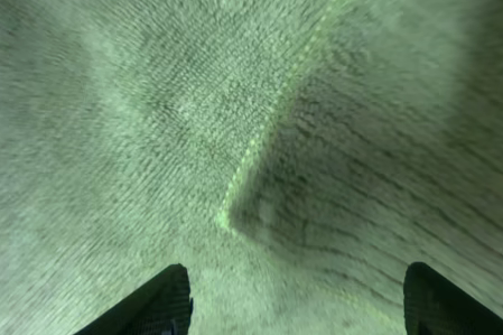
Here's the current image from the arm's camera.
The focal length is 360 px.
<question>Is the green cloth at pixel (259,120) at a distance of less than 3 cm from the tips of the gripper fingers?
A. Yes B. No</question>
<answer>B.</answer>
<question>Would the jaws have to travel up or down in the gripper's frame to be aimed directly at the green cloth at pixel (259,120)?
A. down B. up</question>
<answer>B.</answer>
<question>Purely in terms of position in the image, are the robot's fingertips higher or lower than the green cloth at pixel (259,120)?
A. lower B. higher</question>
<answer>A.</answer>
